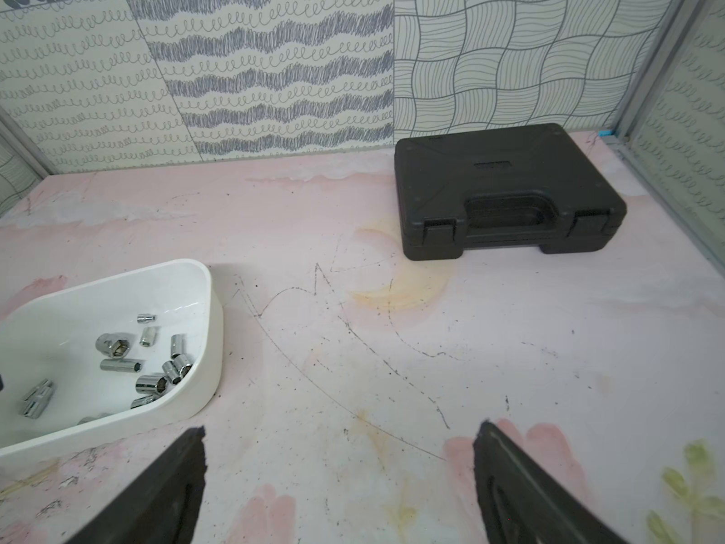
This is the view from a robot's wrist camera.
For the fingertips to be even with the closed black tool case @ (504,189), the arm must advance 0.30 metres.
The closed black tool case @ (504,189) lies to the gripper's right.
